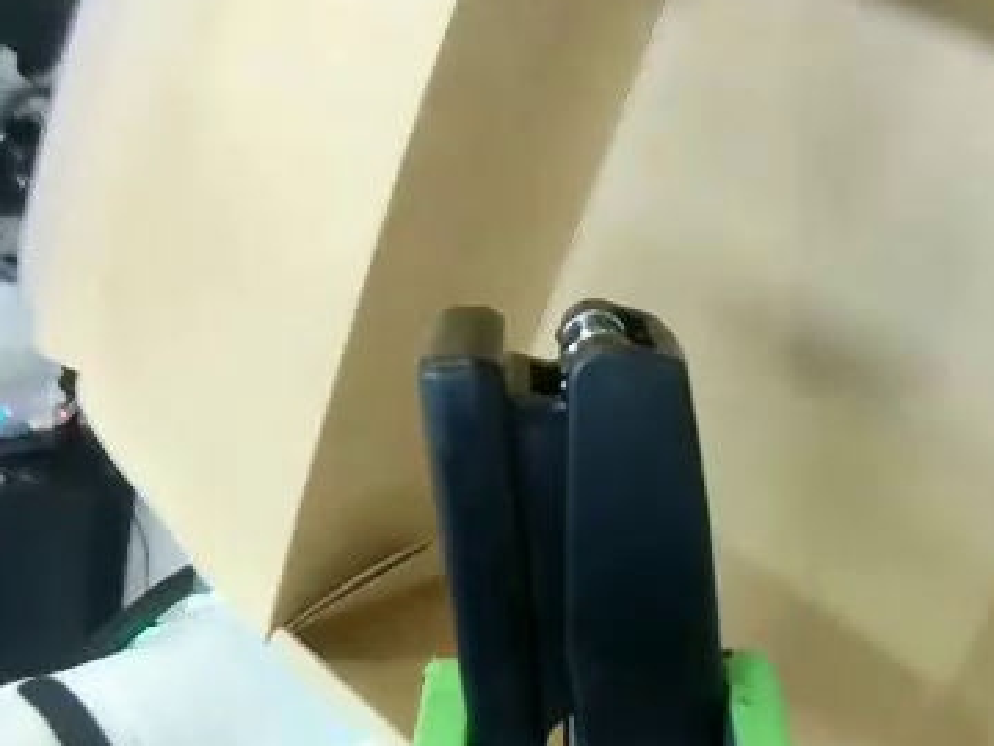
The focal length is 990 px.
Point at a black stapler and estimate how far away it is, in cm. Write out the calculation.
Position in the image: (603, 526)
Opposite edges: (462, 668), (716, 634)
Span in the image = sqrt((716 - 462)**2 + (668 - 634)**2) = 256 px
True span ~ 3.3 cm
Distance = focal length * true span / span in the image = 990 * 3.3 / 256 = 12.8 cm
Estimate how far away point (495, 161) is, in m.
0.255
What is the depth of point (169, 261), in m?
0.307
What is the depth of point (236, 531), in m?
0.285
